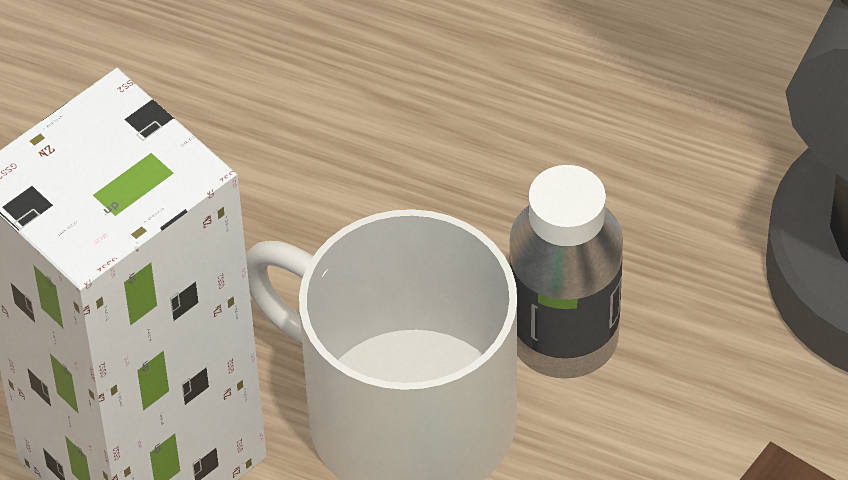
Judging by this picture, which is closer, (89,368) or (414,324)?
(89,368)

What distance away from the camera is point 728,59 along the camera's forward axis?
1595mm

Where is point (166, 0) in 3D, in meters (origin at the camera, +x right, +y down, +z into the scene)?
(-0.114, -0.106, 1.620)

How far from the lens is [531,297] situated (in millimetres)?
1462

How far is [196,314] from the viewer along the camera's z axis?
1.367m

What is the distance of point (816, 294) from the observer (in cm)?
148.0

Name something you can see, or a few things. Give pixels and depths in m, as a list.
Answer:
- box [125, 297]: 1.322 m
- mug [401, 330]: 1.511 m

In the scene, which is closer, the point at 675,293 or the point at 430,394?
the point at 430,394

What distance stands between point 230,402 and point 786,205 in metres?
0.249

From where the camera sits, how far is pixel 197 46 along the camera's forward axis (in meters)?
1.605

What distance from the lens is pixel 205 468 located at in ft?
4.753

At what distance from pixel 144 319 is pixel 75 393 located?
0.163ft

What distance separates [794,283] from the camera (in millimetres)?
1486

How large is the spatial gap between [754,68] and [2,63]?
32.7 centimetres

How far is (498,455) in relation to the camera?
1471 mm

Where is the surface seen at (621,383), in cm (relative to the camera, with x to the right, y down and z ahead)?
(8.1, 5.9, 149.9)

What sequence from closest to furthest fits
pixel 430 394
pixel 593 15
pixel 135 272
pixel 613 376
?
pixel 135 272 < pixel 430 394 < pixel 613 376 < pixel 593 15

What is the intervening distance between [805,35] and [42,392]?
1.308 feet
